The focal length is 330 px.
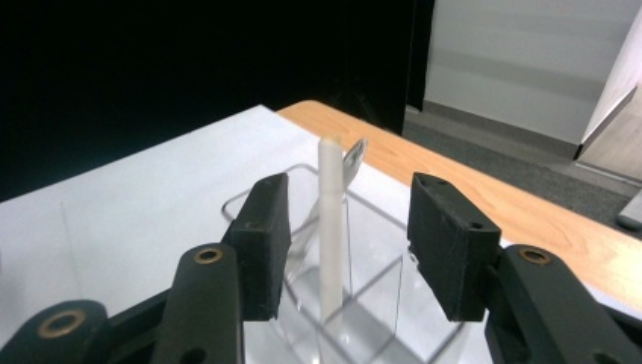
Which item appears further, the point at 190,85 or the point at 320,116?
the point at 190,85

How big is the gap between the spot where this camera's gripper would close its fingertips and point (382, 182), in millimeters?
245

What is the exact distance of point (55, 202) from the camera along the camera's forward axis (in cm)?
37.7

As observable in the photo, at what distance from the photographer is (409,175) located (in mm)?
387

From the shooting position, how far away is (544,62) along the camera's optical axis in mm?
1277

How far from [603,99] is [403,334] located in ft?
4.90

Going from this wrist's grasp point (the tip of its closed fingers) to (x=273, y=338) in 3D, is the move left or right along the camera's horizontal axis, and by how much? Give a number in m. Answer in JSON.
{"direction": "left", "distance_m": 0.041}

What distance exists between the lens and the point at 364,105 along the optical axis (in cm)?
139.7

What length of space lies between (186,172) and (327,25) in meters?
0.90

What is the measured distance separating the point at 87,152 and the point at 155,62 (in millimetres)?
254

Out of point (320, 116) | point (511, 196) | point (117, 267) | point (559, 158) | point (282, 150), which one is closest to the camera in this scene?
point (117, 267)

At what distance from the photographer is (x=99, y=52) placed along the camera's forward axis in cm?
67.3

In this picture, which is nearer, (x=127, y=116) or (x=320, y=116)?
(x=320, y=116)

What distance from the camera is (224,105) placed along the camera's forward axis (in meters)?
0.94

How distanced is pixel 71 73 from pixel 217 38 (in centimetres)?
33.8

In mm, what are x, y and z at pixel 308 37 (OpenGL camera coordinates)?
(-37, 474, -1069)

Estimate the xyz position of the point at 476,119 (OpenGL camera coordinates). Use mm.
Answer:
(757, 307, -1583)

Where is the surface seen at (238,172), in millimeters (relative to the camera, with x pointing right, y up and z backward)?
(-98, 13, -396)

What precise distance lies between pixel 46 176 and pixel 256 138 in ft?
1.83

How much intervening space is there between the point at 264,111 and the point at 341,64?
2.635 ft

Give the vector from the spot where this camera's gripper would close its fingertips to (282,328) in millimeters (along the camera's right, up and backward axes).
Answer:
(-34, -90, -110)

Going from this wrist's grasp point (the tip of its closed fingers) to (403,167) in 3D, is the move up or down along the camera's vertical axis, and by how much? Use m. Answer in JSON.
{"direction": "up", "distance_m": 0.027}

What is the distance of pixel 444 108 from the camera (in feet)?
5.57

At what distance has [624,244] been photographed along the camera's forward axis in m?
0.28

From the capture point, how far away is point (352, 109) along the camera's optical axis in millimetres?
1413

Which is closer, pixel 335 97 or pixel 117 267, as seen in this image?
pixel 117 267

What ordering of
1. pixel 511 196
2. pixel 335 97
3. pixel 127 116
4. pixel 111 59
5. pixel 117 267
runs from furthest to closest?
1. pixel 335 97
2. pixel 127 116
3. pixel 111 59
4. pixel 511 196
5. pixel 117 267
